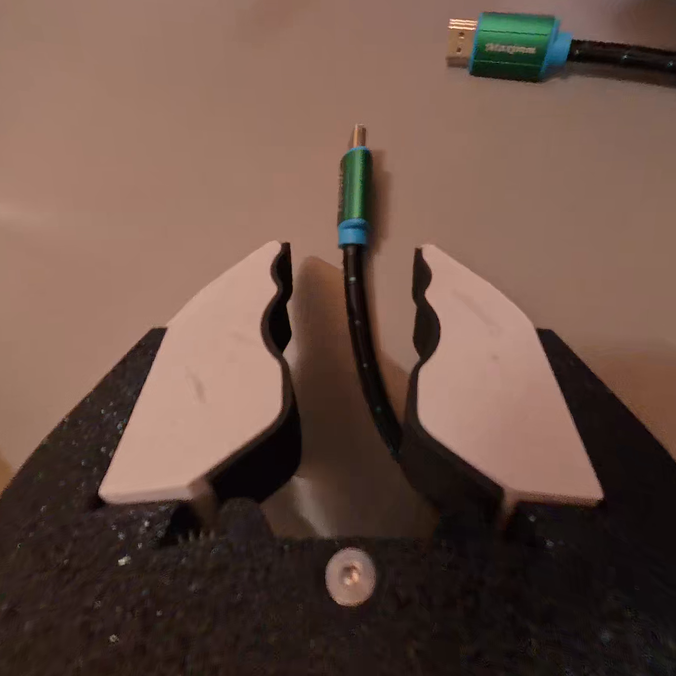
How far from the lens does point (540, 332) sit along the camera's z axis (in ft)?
0.293

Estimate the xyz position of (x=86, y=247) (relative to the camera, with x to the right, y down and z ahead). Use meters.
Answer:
(-0.102, -0.039, 0.175)

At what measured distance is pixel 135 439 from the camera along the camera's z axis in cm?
7.3

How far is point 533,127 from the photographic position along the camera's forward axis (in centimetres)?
14.2

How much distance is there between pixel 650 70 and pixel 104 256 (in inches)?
8.43

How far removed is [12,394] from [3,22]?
0.184 m

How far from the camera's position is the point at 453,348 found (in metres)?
0.086

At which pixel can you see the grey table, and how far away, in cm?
(95,106), 18.2 cm

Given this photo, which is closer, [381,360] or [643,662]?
[643,662]

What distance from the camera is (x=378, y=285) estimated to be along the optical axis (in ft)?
0.487

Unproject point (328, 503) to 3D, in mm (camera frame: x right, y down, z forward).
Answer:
(-2, 51, 145)

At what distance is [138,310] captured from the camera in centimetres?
16.6

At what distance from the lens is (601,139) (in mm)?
137

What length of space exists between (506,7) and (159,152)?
15.2cm

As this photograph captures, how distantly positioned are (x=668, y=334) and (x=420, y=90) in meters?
0.120

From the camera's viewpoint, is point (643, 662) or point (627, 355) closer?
point (643, 662)

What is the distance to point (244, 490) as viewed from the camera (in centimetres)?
7.2

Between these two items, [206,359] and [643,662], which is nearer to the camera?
[643,662]

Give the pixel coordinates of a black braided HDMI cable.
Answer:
[364, 354]
